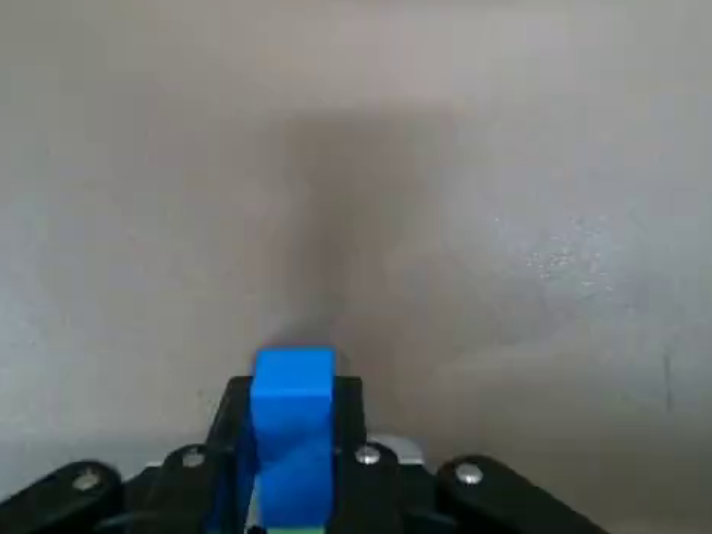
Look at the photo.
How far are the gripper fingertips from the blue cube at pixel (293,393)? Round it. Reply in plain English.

The blue cube at pixel (293,393) sits 1 inch from the gripper's fingertips.

